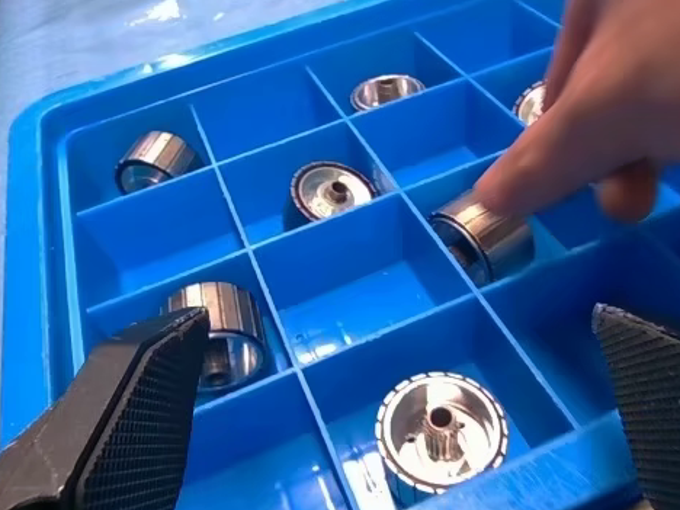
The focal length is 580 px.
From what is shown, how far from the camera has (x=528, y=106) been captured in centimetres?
22.8

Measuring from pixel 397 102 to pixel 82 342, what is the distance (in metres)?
0.141

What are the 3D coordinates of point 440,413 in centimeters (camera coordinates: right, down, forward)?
(2.7, 4.3, 15.5)

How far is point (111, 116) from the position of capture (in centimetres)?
22.8

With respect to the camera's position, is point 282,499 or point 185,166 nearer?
point 282,499

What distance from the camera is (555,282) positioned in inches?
6.88

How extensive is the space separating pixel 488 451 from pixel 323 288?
8.5 cm

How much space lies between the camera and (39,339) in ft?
0.488

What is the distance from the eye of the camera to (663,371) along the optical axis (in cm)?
8.4

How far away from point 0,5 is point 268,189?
40.6 cm

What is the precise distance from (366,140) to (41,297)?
0.428ft

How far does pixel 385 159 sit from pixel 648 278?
11.0 cm

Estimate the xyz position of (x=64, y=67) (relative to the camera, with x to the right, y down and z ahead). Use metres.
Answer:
(-0.189, -0.129, 0.391)

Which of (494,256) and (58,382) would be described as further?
(494,256)

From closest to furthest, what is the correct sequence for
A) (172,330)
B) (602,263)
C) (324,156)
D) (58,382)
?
1. (172,330)
2. (58,382)
3. (602,263)
4. (324,156)

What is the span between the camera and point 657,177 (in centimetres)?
14.9

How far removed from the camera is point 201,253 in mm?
226

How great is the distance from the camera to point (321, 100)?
0.243 m

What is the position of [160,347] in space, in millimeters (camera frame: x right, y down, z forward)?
(-26, 13, 81)

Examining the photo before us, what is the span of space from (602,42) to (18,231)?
17.3 cm

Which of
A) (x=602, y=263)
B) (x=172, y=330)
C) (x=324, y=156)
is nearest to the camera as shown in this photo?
(x=172, y=330)

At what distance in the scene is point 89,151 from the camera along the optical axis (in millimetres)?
230

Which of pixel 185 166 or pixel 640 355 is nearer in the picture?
pixel 640 355
